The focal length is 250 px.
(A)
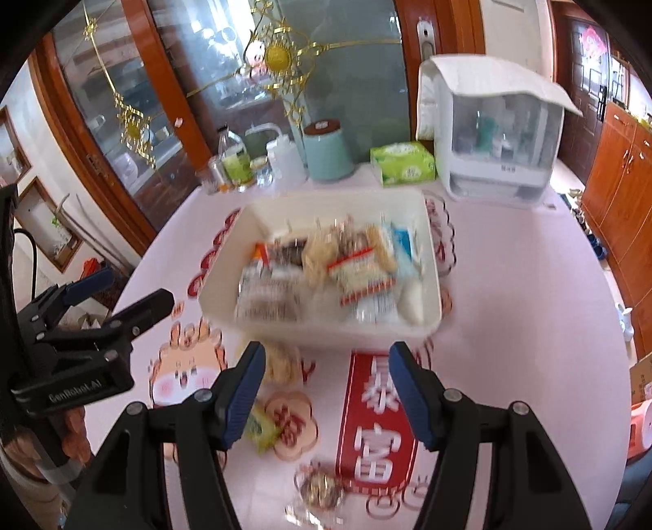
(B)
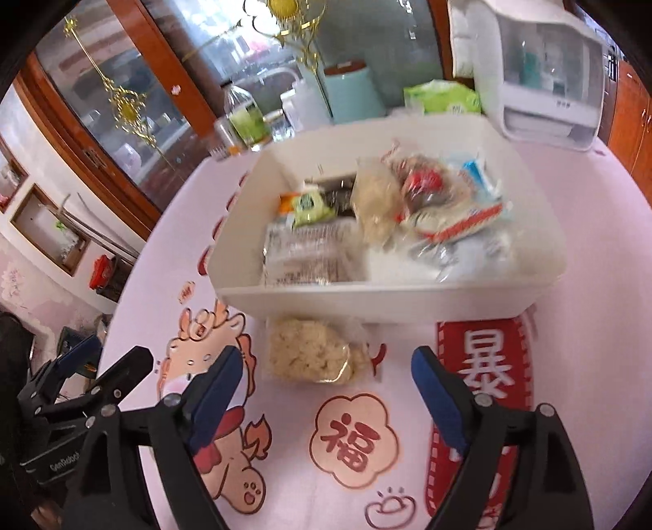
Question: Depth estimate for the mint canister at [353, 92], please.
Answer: 37.1 cm

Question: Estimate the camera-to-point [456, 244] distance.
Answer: 17.6 cm

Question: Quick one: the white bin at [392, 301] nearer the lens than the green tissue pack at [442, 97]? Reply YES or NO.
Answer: YES

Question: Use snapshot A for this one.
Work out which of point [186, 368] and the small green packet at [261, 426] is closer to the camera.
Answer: The small green packet at [261, 426]

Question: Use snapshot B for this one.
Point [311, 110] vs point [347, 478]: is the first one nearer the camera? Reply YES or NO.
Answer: NO

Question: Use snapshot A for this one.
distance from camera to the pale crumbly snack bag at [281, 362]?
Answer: 30.5 cm

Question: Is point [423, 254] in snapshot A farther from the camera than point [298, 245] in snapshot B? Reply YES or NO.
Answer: YES

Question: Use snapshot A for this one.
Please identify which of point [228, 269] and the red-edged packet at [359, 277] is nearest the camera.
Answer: The red-edged packet at [359, 277]

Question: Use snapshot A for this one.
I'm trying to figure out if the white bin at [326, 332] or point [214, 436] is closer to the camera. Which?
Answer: Point [214, 436]

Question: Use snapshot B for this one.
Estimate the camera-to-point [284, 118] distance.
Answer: 47.8 cm

